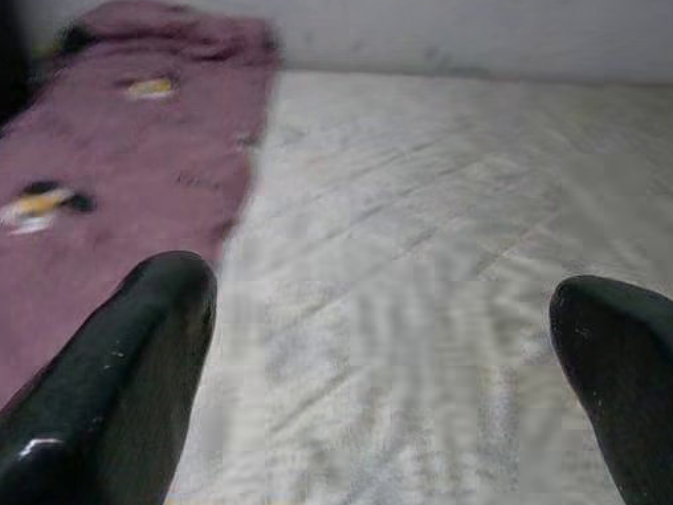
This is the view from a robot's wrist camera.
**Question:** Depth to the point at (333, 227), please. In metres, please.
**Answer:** 0.788 metres or so.

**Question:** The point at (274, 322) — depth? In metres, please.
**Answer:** Looks like 0.624 metres.

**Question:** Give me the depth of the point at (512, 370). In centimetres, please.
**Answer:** 57.7 centimetres from the camera.

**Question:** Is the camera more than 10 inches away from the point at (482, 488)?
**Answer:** yes

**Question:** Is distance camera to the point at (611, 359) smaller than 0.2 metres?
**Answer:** yes

